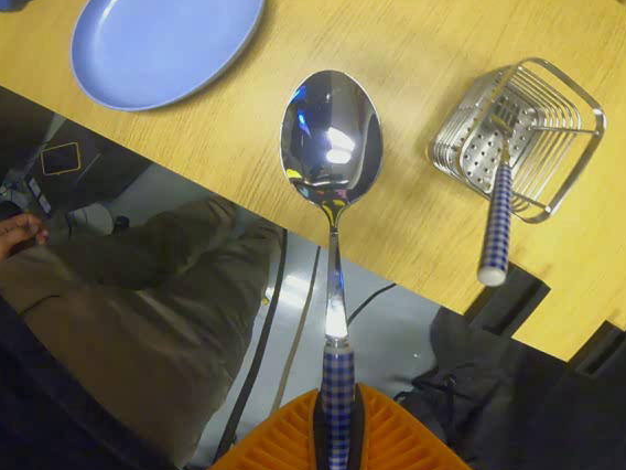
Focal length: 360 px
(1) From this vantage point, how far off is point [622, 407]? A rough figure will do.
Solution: Approximately 458 mm
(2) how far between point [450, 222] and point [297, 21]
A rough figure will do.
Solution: Approximately 244 mm
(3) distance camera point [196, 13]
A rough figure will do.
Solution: Approximately 259 mm
